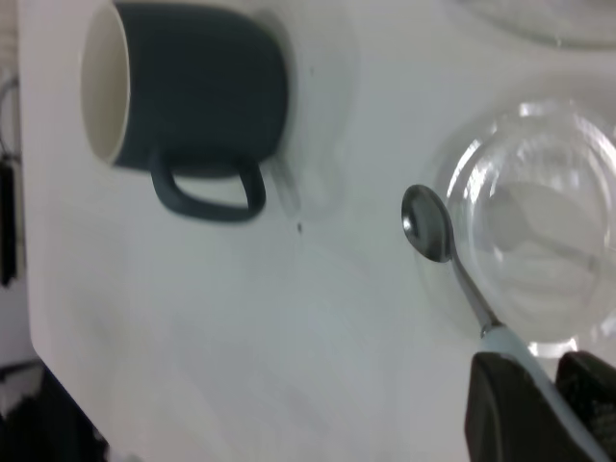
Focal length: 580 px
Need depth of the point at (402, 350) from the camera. About 25.9 cm
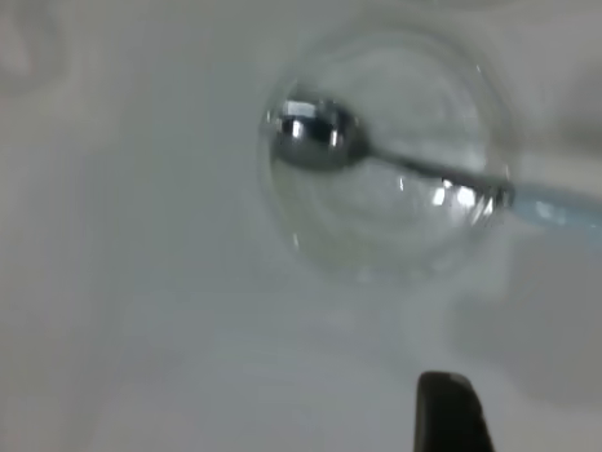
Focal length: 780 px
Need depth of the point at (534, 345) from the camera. About 26.5 cm
